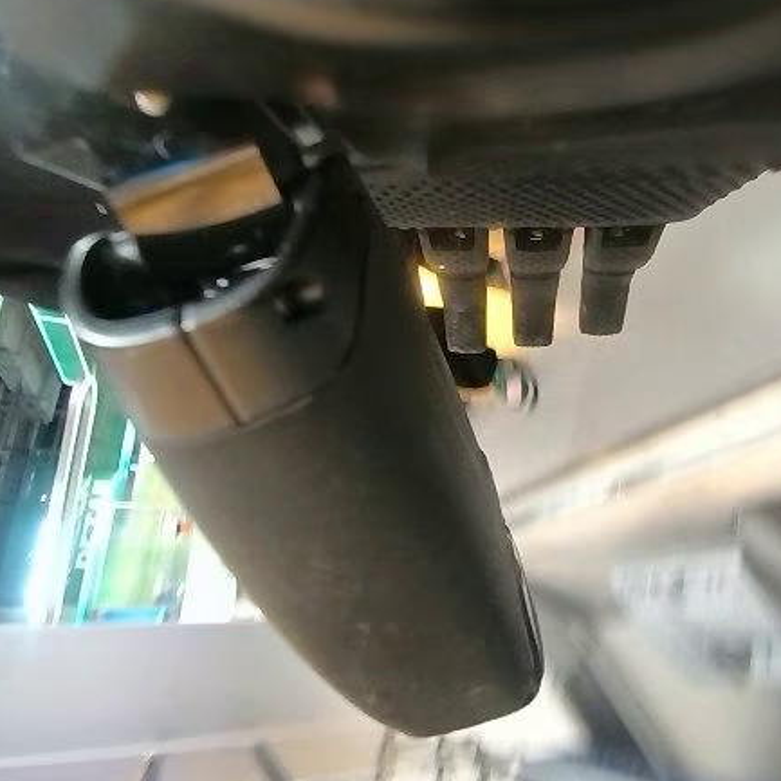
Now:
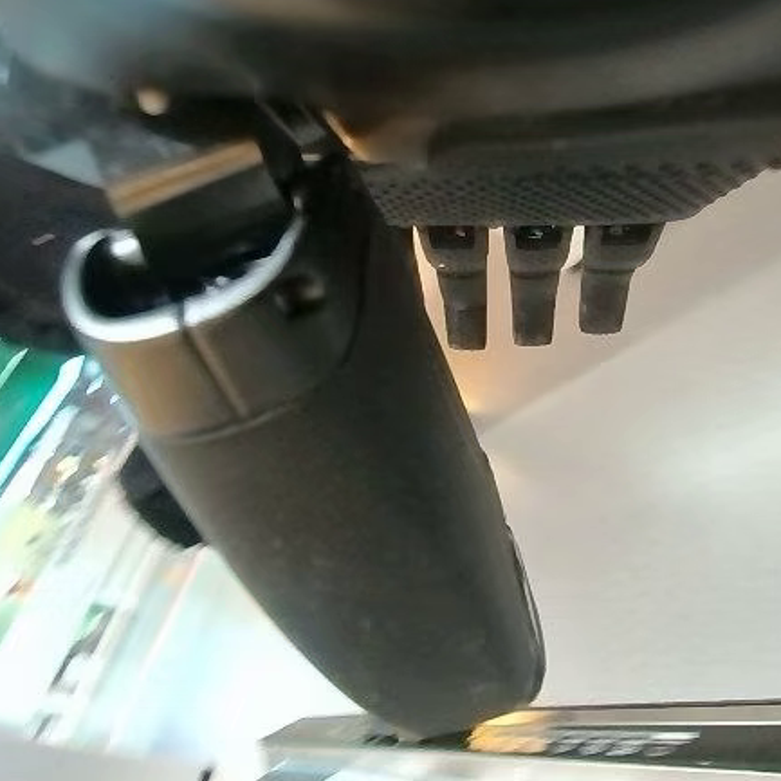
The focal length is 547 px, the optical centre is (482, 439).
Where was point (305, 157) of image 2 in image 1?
on the gripper
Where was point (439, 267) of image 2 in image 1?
on the gripper
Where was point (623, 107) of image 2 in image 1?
on the gripper
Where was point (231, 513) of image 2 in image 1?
on the gripper
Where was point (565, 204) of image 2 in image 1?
on the gripper
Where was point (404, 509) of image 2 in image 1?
on the gripper
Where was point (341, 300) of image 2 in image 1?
on the gripper
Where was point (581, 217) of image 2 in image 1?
on the gripper
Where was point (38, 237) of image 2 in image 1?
hidden
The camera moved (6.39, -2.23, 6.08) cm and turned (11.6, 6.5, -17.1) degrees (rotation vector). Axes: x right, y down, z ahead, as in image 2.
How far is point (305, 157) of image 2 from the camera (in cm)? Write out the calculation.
Match in image 1: it moves with the camera, so can't triangulate
Estimated depth ~ 5.0 cm
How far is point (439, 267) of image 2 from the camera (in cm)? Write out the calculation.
Match in image 1: it moves with the camera, so can't triangulate
Estimated depth ~ 13.3 cm
